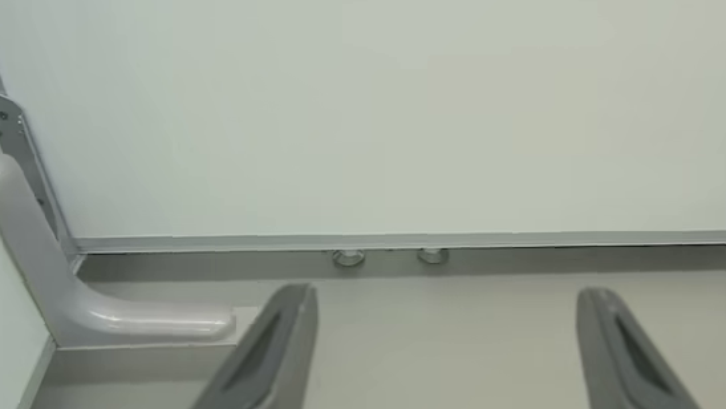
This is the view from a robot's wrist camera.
How far back from the lens is pixel (297, 73)? No need to be exact. -> 576 millimetres
distance pixel (457, 23) and pixel (336, 201)
No need to be exact. -> 209 millimetres
From where this photo was taken, how far away is pixel (722, 203)? No need to be exact. -> 672 millimetres
What's the spatial distance between pixel (297, 73) and pixel (581, 27)? No need to be exact. -> 247 millimetres
How far does pixel (581, 27) lie from the point of view of this shot? No need to be exact. -> 557 millimetres
Of the two, pixel (457, 23) and pixel (336, 201), which one is farther back? -> pixel (336, 201)
In this picture, how far from the camera is pixel (574, 163)? No need to be exact. -> 638 millimetres
Can you tell how far pixel (401, 403) is from the camera? No need to be exact. -> 605 millimetres
